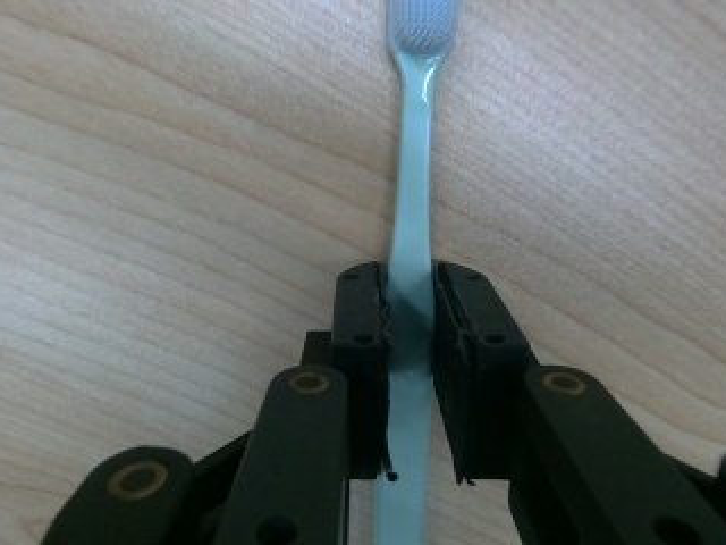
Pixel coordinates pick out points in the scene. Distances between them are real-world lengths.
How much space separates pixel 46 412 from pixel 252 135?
0.275ft

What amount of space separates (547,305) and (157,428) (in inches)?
3.78

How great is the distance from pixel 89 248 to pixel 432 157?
0.08m

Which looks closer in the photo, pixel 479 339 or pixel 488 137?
pixel 479 339

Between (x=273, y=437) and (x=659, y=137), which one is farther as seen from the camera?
(x=659, y=137)

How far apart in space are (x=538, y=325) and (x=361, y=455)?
0.06 metres

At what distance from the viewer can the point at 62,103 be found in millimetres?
99

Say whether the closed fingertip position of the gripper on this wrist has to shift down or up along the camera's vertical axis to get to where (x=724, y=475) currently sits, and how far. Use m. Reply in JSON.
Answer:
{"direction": "down", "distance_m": 0.017}

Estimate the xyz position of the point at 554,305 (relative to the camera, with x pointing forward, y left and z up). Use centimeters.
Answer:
(10.9, -4.3, -0.7)

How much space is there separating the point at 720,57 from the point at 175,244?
11.6cm

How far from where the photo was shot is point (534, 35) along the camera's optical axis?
0.310 feet

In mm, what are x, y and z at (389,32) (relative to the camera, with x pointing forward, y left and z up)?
(93, -5, 46)

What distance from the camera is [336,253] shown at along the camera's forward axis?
106 mm

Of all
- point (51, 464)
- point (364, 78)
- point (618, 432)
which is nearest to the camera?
point (618, 432)

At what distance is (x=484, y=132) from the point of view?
9.9cm

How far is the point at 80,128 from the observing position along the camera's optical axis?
0.329 feet

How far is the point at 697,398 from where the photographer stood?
11.4 cm

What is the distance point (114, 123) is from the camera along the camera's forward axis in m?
0.10

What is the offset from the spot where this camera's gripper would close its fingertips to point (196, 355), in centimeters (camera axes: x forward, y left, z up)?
(0.1, 4.8, -1.3)

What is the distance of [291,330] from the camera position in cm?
11.1

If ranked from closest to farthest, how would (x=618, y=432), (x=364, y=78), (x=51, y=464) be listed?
(x=618, y=432) → (x=364, y=78) → (x=51, y=464)

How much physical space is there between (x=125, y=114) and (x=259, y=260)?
1.56 inches

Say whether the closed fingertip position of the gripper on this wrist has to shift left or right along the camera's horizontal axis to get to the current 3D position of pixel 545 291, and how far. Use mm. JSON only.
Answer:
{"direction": "right", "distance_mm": 31}

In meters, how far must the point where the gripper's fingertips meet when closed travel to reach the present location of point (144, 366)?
0.06

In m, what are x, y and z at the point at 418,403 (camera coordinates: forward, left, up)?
(0.094, -0.011, -0.025)

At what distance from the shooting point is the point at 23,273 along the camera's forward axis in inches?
4.29

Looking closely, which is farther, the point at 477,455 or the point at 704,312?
the point at 704,312
